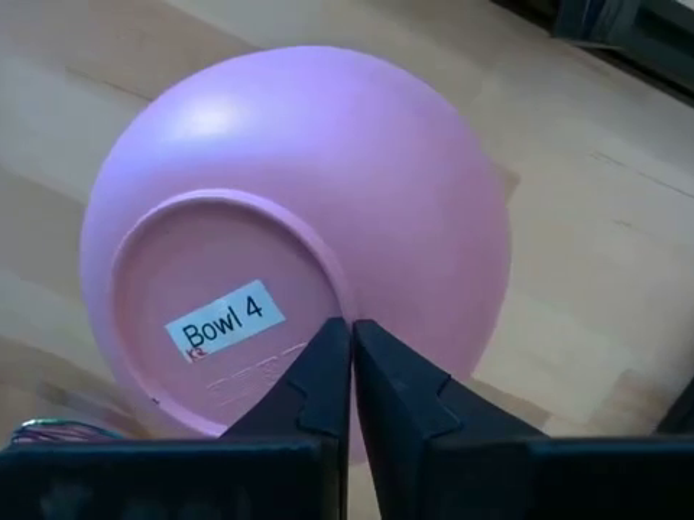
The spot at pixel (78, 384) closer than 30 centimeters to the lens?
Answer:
Yes
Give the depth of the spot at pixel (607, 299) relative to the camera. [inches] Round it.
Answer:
9 inches
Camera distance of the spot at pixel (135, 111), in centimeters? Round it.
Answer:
19 centimeters
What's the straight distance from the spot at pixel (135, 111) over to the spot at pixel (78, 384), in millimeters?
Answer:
129 millimeters
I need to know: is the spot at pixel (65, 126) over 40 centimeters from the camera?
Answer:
No
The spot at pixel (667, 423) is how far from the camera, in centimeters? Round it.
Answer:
23 centimeters
